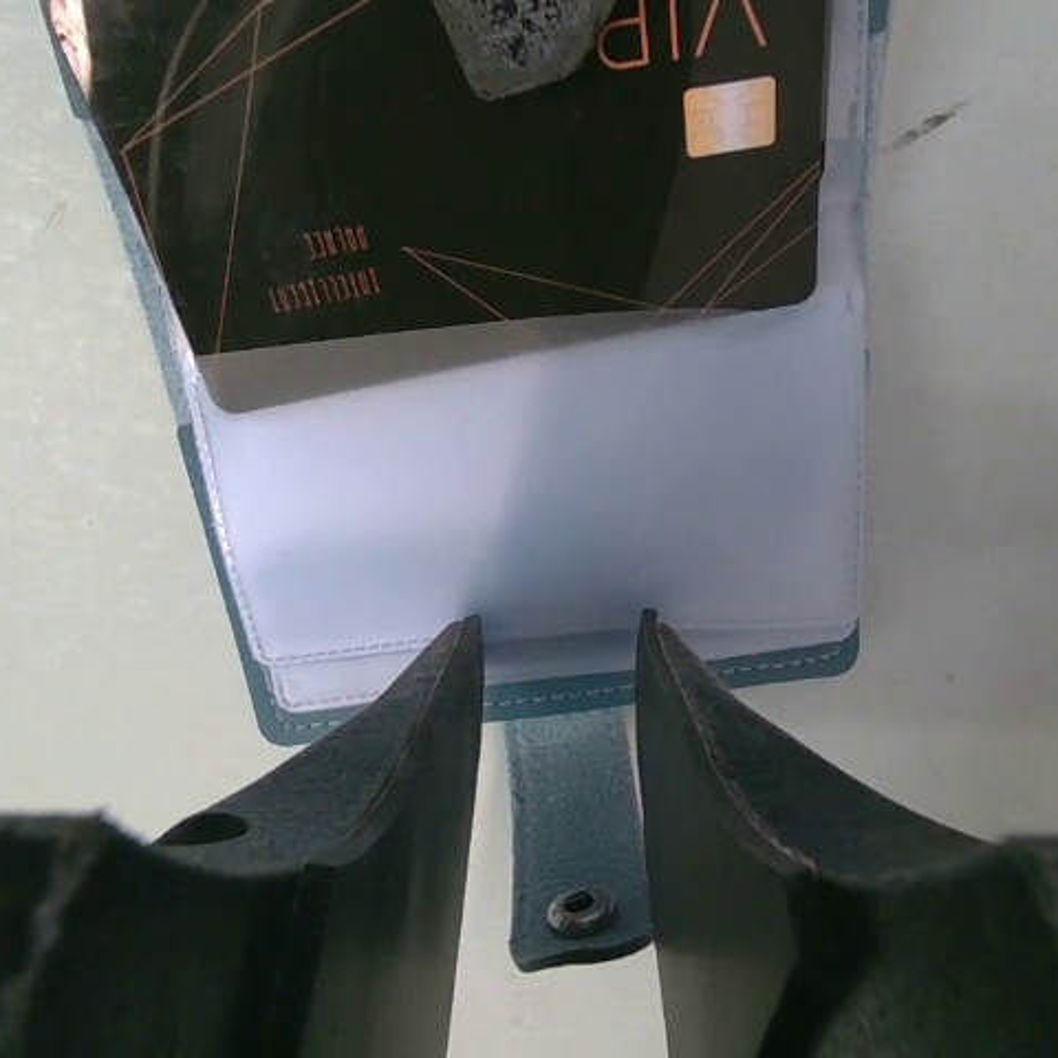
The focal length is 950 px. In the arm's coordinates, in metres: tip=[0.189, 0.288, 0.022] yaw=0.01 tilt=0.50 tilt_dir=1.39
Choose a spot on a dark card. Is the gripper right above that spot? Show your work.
Dark card: at (366, 203)
Going straight down, the gripper lands at: (554, 630)
Error right in the image ≈ -0.023 m
Error up in the image ≈ 0.065 m
Image right, in the arm's axes = (cos(yaw), sin(yaw)) = (cos(0.01), sin(0.01)) = (1.000, 0.010)
Image up, in the arm's axes = (-sin(yaw), cos(yaw)) = (-0.010, 1.000)
Move = error right × image right + error up × image up = -0.023 × (1.000, 0.010) + 0.065 × (-0.010, 1.000) = (-0.024, 0.065) m
Goal = tip + move = (0.189, 0.288) + (-0.024, 0.065) = (0.165, 0.353) m
Length of the move = √((-0.024)² + 0.065²) = 0.069 m
Lined up (within 0.02 m)? 0.069 ≥ 0.02, so no
